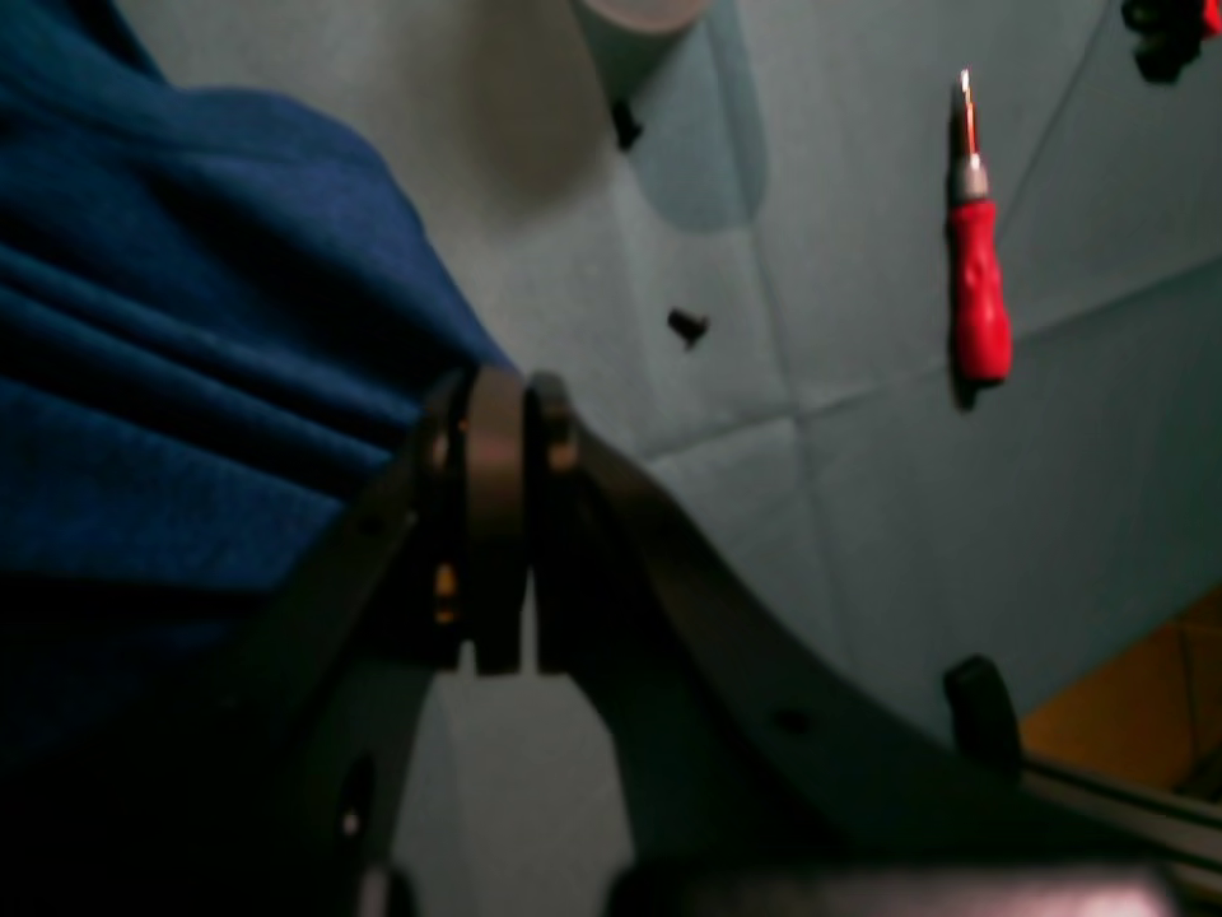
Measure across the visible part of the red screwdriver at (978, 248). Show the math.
True size ≈ 13.4 cm
Endpoints: (974, 103), (983, 384)
Size in pixels = √((983 − 974)² + (384 − 103)²) = 281 px
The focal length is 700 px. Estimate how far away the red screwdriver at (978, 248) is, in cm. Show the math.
Depth = focal length × true size ÷ size in pixels = 700 × 13.4 ÷ 281 = 33.4 cm
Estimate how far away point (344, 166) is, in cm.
19.9
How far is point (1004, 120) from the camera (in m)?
0.343
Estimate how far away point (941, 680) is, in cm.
30.9
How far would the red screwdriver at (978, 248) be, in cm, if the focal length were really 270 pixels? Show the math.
Depth = focal length × true size ÷ size in pixels = 270 × 13.4 ÷ 281 = 12.9 cm
